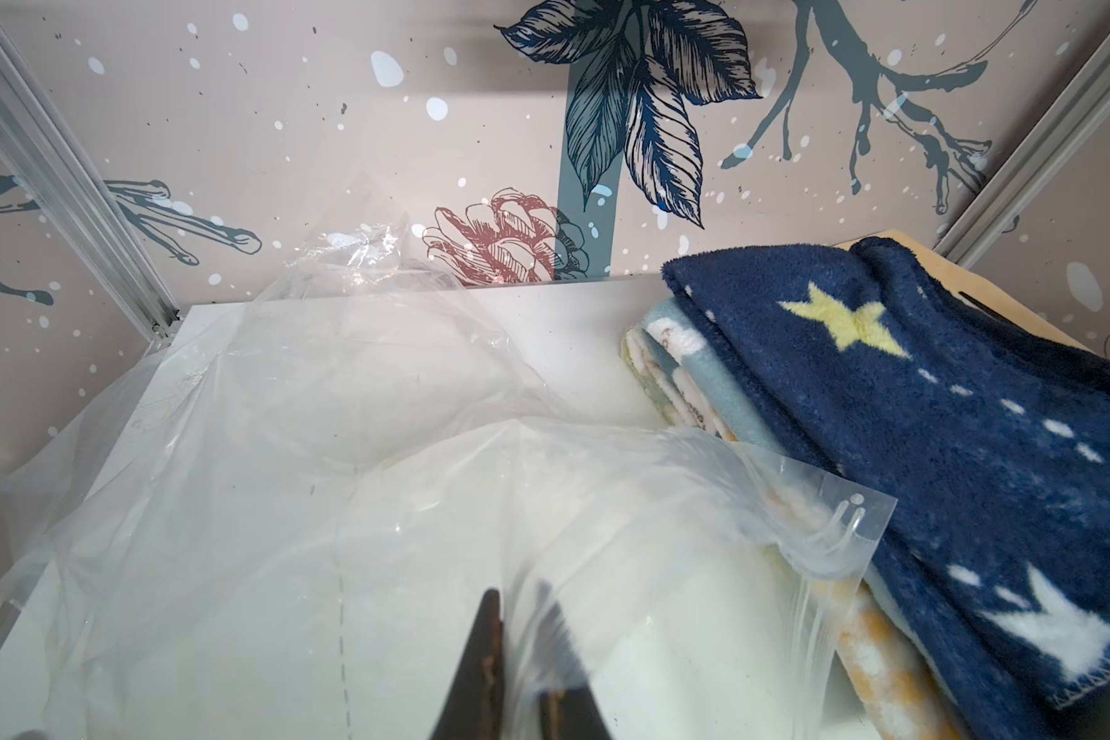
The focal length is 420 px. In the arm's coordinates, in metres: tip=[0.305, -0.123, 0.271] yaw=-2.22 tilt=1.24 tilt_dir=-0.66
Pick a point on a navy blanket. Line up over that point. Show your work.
Navy blanket: pixel (963, 414)
Going straight down, the gripper lands at: (497, 729)
Error right in the image ~ 0.281 m
Error up in the image ~ 0.128 m
Image right, in the arm's axes = (cos(yaw), sin(yaw)) = (cos(-2.22), sin(-2.22)) = (-0.605, -0.797)
Image up, in the arm's axes = (-sin(yaw), cos(yaw)) = (0.797, -0.605)
Move = error right * image right + error up * image up = 0.281 * (-0.605, -0.797) + 0.128 * (0.797, -0.605) = (-0.068, -0.301) m
New position = tip + move = (0.305, -0.123) + (-0.068, -0.301) = (0.237, -0.424) m
Distance to move = sqrt((-0.068)**2 + (-0.301)**2) = 0.309 m
Lined up before the move (within 0.02 m)? 0.309 >= 0.02, so no
